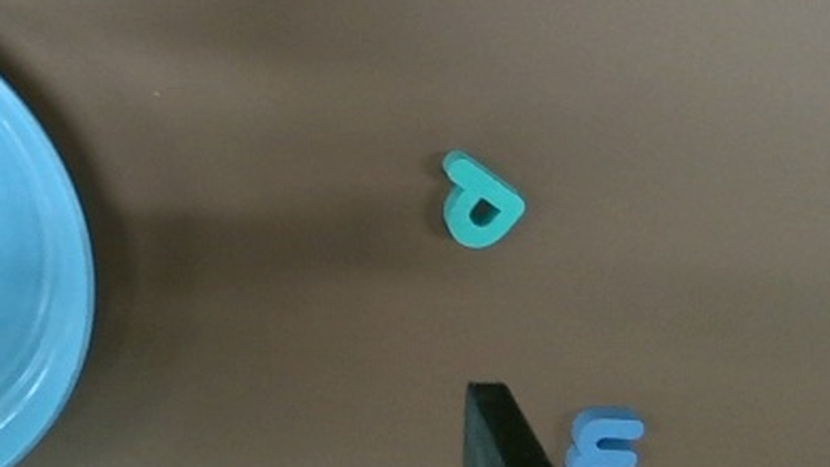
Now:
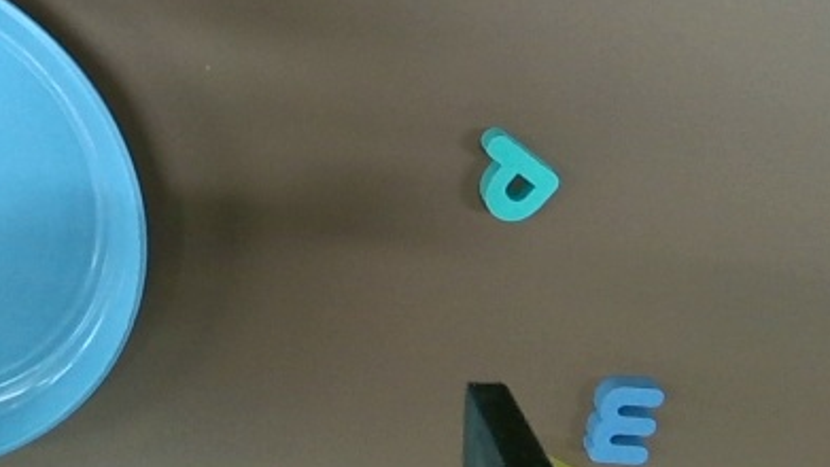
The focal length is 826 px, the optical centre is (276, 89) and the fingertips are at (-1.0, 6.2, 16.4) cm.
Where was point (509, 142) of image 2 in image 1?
[472, 166]
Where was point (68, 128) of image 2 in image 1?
[13, 159]
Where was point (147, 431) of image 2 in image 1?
out of view
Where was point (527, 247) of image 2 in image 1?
[494, 274]
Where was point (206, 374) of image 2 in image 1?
[165, 413]
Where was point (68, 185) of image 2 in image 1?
[15, 220]
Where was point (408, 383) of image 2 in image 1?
[377, 417]
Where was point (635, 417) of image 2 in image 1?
[615, 449]
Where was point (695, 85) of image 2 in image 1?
[662, 103]
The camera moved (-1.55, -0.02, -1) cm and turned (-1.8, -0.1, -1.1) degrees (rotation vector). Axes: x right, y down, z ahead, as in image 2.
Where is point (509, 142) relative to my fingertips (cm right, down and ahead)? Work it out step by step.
Same point in image 1: (472, 166)
Lens distortion: small
Without the rotation = (472, 166) rotated by (1.8, 0.1, 1.1) degrees = (472, 144)
Disparity in x = 472 - 509 = -37 px
Pixels from centre = 472 - 276 = 196 px
Depth = (focal length * move right - pixels from centre * move ahead) / disparity = (826 * (-1.55) - 196 * (-1)) / (-37) = (-1280.3 - (-196)) / (-37) = -1084.3 / (-37) = 29.3 cm
Right of the camera = (x - centre x) * depth / focal length = (509 - 276) * 29.3 / 826 = 8.3 cm
Down from the camera = (y - centre y) * depth / focal length = (142 - 89) * 29.3 / 826 = 1.9 cm
From the fingertips = (right, down, depth) - fingertips = (8.3, 1.9, 29.3) - (-1.0, 6.2, 16.4) = (9.3, -4.3, 12.9) cm
Between the fingers? no
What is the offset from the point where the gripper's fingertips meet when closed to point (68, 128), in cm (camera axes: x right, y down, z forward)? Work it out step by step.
Same point in image 1: (13, 159)
Lens distortion: small
Without the rotation = (13, 159) rotated by (1.8, 0.1, 1.1) degrees = (14, 128)
Disparity in x = 14 - 68 = -54 px
Pixels from centre = 14 - 276 = -262 px
Depth = (focal length * move right - pixels from centre * move ahead) / disparity = (826 * (-1.55) - (-262) * (-1)) / (-54) = (-1280.3 - 262) / (-54) = -1542.3 / (-54) = 28.6 cm
Right of the camera = (x - centre x) * depth / focal length = (68 - 276) * 28.6 / 826 = -7.2 cm
Down from the camera = (y - centre y) * depth / focal length = (128 - 89) * 28.6 / 826 = 1.4 cm
From the fingertips = (right, down, depth) - fingertips = (-7.2, 1.4, 28.6) - (-1.0, 6.2, 16.4) = (-6.2, -4.8, 12.2) cm
Between the fingers? no
